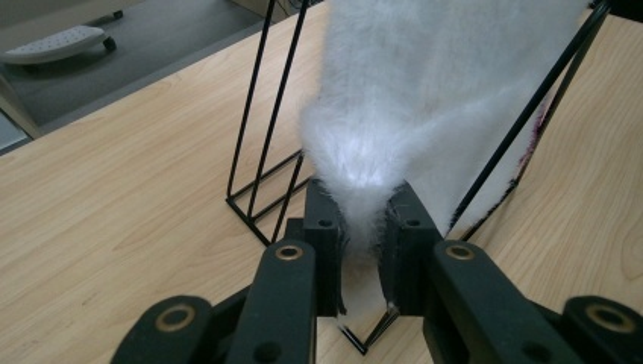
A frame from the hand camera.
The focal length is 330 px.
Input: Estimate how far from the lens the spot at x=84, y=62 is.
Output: 146.8 centimetres.
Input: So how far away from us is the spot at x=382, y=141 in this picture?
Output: 9.3 centimetres.
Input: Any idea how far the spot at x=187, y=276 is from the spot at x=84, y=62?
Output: 167.9 centimetres.
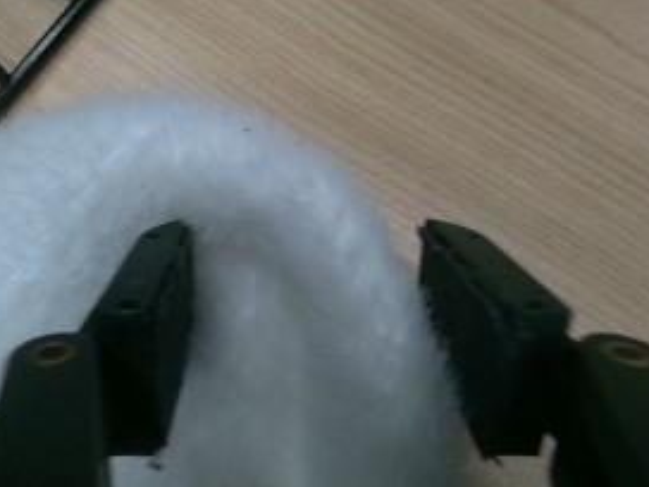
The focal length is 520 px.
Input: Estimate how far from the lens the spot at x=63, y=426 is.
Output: 5.2 centimetres.
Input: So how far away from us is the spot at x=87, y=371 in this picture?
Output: 6.0 centimetres.
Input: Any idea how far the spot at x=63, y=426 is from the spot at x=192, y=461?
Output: 5.0 centimetres.
